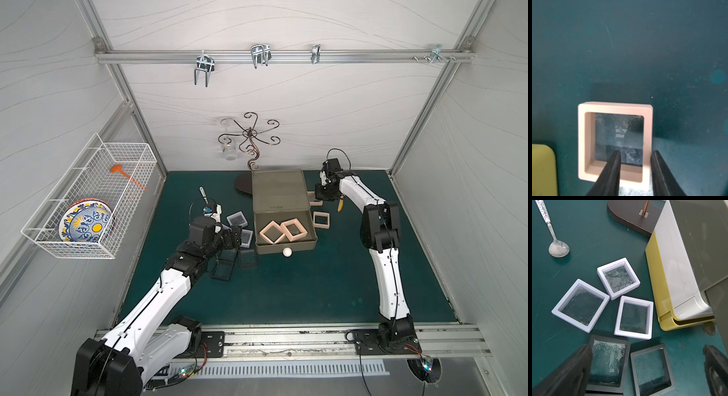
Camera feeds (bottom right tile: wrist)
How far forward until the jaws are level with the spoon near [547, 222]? 0.243 metres
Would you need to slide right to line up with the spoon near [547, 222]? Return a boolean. False
